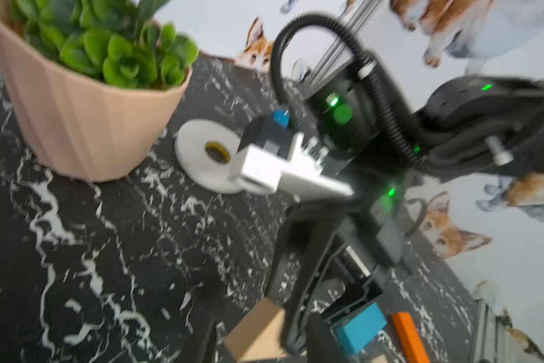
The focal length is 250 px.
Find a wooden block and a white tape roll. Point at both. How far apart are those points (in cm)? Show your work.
Wooden block: pixel (252, 342), depth ≈ 15.4 cm
White tape roll: pixel (202, 135), depth ≈ 36.3 cm
Offset across the image ≈ 17.5 cm
Depth offset = 36.3 − 15.4 = 20.9 cm
Straight-line distance = √(offset across the image² + depth offset²) = √(17.5² + 20.9²) = 27.3 cm
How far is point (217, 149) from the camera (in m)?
0.376
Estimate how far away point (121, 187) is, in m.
0.264
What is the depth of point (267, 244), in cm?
33.0
